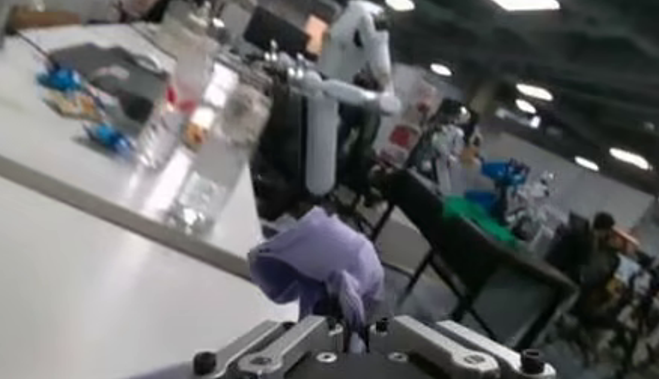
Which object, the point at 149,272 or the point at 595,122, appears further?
the point at 595,122

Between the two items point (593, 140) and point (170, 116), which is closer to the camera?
point (170, 116)

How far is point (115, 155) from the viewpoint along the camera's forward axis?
778 millimetres

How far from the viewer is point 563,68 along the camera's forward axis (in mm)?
7238

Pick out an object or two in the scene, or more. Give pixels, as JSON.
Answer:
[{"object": "T-shirt", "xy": [321, 257]}]

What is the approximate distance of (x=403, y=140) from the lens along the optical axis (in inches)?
227.52

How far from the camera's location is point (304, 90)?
2.080 m

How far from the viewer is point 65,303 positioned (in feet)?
1.378

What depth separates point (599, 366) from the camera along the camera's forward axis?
440.7 centimetres

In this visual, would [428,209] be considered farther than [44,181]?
Yes

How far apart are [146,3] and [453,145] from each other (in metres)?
3.973

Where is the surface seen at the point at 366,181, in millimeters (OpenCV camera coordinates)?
(298, -67, 4070)

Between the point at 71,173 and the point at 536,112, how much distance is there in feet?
25.272

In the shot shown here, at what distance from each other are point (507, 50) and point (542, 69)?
1.953 feet

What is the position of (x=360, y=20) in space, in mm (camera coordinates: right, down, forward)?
(134, -743, 2182)

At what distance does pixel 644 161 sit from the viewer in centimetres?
674.8

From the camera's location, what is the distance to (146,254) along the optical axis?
0.561 m

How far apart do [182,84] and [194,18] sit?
1463 mm
